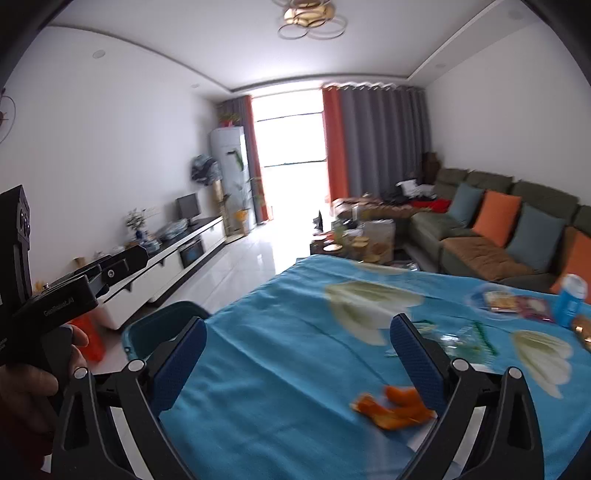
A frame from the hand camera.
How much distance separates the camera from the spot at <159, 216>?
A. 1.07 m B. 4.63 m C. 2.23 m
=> C
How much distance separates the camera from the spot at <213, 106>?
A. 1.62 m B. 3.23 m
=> B
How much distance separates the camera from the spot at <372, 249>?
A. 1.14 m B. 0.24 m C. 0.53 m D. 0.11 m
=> A
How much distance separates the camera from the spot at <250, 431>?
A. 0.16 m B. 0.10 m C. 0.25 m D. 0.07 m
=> A
